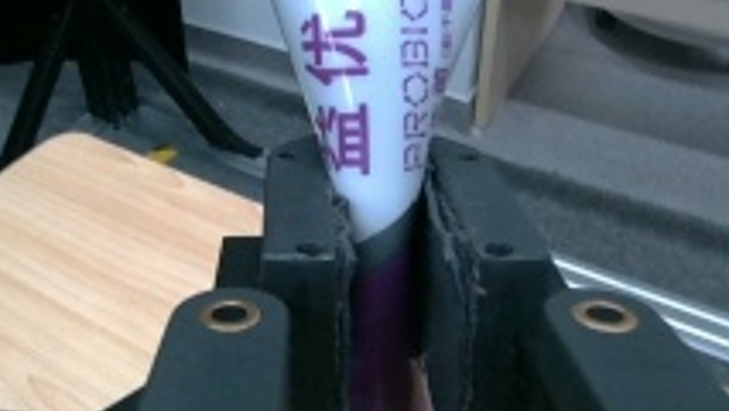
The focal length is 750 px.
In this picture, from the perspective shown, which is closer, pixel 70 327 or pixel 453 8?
pixel 453 8

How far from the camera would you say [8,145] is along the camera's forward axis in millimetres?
1417

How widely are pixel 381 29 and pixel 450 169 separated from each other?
0.075ft

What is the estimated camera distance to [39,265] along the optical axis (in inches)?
18.50

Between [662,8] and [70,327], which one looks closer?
[70,327]

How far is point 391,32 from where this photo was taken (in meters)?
0.080

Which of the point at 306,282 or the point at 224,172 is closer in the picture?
the point at 306,282

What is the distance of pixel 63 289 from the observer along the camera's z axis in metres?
0.456

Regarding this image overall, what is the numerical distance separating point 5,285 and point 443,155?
1.422 feet

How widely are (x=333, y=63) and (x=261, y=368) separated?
0.034 metres

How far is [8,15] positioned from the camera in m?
1.605

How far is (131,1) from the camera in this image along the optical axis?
1430mm

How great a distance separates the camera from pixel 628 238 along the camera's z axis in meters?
1.324

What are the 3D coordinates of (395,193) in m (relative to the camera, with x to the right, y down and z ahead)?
(0.003, -0.002, 0.089)

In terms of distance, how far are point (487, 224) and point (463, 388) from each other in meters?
0.018

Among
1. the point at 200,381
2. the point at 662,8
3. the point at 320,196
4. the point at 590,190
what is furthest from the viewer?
the point at 590,190

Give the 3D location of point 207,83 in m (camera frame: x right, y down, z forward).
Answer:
(-0.371, -0.286, 1.711)

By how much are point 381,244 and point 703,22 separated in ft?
4.249

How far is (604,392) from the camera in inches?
2.45

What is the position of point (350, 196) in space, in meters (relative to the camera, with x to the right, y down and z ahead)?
(-0.002, -0.001, 0.089)

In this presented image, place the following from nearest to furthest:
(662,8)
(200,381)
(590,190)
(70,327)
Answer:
1. (200,381)
2. (70,327)
3. (662,8)
4. (590,190)

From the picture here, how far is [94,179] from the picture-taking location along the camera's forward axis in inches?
21.01

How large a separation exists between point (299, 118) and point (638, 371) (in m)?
1.575
